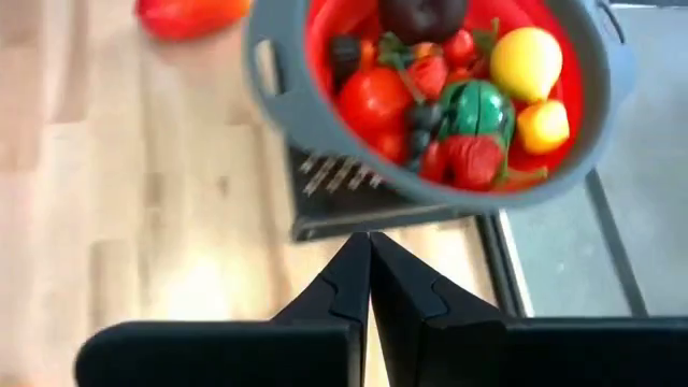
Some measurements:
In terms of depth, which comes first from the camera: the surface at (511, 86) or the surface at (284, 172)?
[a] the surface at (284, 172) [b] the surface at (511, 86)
[b]
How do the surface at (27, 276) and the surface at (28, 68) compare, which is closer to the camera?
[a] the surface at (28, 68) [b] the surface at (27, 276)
[b]
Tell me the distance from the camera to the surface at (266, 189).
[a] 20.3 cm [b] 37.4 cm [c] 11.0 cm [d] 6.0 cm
[b]
